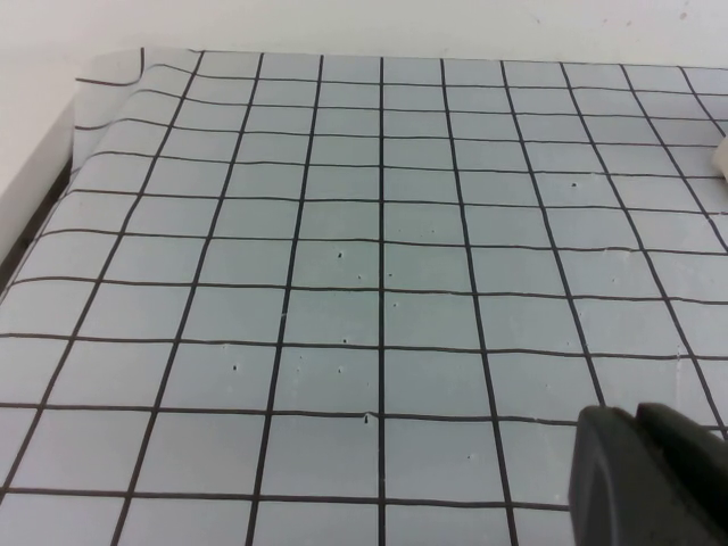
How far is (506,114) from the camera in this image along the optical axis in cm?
51.4

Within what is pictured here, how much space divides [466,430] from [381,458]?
4.0cm

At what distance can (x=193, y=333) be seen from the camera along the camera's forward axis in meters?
0.337

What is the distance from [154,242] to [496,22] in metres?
0.342

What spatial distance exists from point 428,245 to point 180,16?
0.317 meters

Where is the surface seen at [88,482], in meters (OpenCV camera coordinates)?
(-0.108, 0.080, 0.275)

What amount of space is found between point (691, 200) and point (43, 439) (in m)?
0.387

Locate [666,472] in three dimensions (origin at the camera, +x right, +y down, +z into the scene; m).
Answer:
(0.038, 0.024, 0.086)

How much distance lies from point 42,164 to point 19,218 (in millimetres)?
53

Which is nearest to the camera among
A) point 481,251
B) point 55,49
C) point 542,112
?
point 481,251

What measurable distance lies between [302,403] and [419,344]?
0.218 feet

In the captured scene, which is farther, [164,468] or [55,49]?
[55,49]

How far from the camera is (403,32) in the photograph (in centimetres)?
56.8

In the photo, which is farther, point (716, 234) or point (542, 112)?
point (542, 112)

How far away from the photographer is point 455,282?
14.54 inches

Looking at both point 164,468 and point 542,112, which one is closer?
point 164,468

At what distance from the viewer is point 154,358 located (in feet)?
1.064

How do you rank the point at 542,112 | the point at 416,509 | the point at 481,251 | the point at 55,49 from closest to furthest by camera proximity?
the point at 416,509 < the point at 481,251 < the point at 542,112 < the point at 55,49

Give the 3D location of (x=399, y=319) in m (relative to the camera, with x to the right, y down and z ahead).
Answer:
(0.020, 0.019, 0.347)

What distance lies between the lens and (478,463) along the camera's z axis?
28.4 cm

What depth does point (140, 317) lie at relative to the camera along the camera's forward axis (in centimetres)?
34.4

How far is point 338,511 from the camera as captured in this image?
26.7 centimetres

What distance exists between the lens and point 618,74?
566mm
